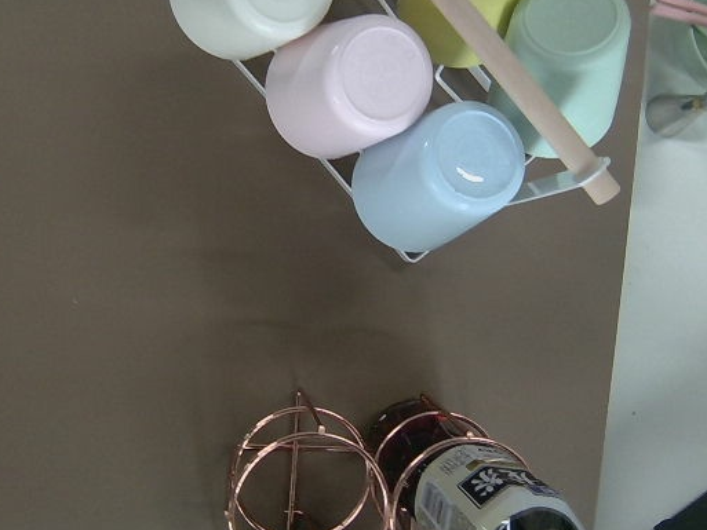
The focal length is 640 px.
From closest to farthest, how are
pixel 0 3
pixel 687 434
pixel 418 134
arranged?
pixel 418 134
pixel 0 3
pixel 687 434

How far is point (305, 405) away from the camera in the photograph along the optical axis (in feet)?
1.498

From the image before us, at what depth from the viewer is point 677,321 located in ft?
1.902

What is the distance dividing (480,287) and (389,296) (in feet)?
0.223

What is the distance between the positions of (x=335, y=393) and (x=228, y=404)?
7.6cm

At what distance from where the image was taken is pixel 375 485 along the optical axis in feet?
1.518

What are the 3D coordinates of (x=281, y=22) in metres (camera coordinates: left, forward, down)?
(0.034, 0.306, -0.116)

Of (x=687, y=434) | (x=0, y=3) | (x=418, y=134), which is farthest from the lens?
(x=687, y=434)

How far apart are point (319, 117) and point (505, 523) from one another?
209 mm

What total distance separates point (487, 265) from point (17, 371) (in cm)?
33.8

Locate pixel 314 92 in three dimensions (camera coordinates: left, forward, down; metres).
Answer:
(0.019, 0.310, -0.084)

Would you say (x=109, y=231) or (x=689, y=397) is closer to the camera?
(x=109, y=231)

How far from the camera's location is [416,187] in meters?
0.317

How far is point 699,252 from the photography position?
58.6cm

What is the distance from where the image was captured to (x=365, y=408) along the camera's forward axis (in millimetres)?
463

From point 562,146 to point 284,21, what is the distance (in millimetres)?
146

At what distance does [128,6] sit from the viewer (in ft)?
1.448

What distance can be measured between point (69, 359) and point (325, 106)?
0.263 m

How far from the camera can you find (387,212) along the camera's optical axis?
348 millimetres

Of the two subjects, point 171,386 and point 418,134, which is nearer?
point 418,134

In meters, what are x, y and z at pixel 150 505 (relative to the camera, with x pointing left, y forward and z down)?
(0.141, 0.443, 0.168)

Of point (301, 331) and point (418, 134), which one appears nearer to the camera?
point (418, 134)

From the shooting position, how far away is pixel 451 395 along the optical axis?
1.544 ft
